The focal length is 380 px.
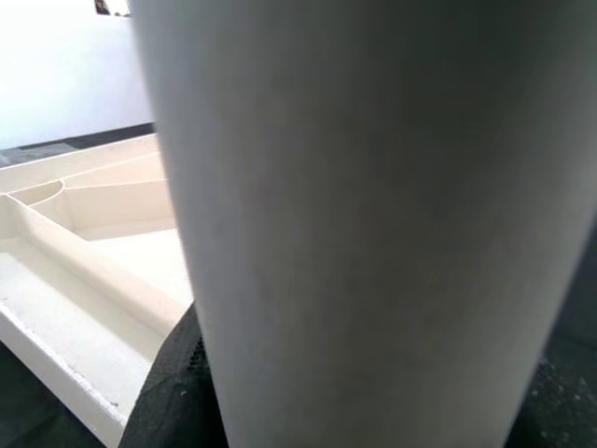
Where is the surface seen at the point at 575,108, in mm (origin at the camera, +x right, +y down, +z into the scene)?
(34, -14, 47)

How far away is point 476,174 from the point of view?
4.7 cm

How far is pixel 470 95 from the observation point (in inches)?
1.77

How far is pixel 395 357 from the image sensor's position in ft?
0.179

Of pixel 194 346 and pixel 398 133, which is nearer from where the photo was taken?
pixel 398 133

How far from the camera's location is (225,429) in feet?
0.213

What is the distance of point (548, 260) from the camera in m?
0.054

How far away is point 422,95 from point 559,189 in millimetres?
23

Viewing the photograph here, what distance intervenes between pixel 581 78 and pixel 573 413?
51mm

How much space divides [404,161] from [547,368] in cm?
4.7

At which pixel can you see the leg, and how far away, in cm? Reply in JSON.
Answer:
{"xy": [373, 225], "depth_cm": 4.9}

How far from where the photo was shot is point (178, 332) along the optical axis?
0.237ft

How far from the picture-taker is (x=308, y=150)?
0.048m

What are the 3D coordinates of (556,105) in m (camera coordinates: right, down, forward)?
(0.032, -0.014, 0.046)

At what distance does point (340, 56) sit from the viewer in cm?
4.4
